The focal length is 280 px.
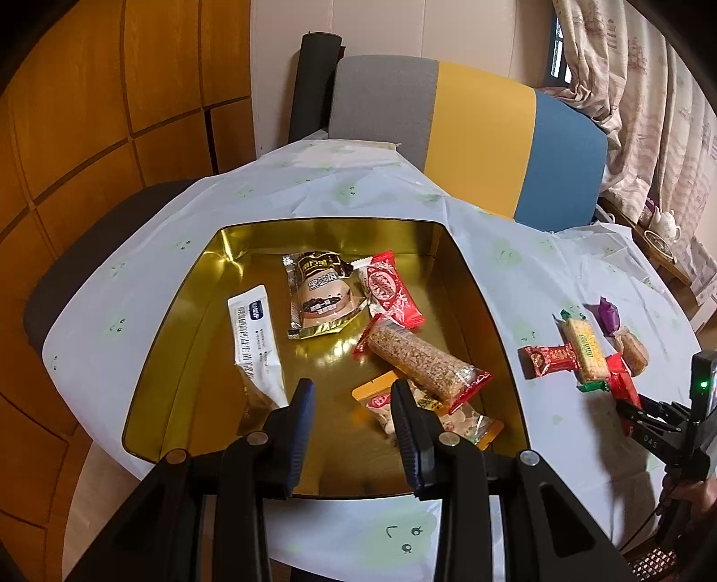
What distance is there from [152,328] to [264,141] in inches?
53.79

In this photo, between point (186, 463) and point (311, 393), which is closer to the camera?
point (186, 463)

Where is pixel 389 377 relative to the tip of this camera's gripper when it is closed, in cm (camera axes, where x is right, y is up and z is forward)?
(2.9, -1.6, 8.1)

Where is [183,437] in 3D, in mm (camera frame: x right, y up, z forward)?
(-141, -104, 181)

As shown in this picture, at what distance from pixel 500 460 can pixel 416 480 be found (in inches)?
1.11

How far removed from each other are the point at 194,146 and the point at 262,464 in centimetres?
117.3

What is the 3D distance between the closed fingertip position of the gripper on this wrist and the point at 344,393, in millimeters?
93

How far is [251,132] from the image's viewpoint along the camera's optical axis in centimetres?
115.0

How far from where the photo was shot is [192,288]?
0.25 m

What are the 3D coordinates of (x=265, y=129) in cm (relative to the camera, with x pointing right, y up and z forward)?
(-45.5, 96.4, 116.4)

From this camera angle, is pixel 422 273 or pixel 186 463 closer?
pixel 186 463

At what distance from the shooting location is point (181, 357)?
0.723 feet

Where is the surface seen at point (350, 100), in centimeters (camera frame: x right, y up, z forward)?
(-0.6, 78.2, 79.0)

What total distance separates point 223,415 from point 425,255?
28.7 centimetres

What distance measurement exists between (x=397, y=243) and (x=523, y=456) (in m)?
0.29

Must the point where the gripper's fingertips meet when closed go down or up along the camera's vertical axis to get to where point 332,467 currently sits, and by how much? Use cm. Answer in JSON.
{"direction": "down", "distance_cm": 7.7}

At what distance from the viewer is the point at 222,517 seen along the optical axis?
0.04 meters

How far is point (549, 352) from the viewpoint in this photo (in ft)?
0.74

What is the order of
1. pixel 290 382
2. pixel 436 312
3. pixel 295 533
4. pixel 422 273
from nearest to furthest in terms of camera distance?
pixel 295 533
pixel 290 382
pixel 436 312
pixel 422 273

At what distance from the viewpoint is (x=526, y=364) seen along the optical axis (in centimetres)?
23.7

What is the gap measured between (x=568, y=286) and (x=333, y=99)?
0.98m

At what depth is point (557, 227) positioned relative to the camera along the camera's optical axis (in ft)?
2.71

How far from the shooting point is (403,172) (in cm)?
53.2

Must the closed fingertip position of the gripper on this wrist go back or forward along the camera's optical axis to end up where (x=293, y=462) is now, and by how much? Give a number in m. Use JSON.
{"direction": "back", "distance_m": 0.058}

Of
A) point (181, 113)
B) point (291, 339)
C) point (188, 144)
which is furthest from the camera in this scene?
point (188, 144)

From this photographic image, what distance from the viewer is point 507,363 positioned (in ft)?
0.58

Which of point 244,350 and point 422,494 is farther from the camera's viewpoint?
point 244,350
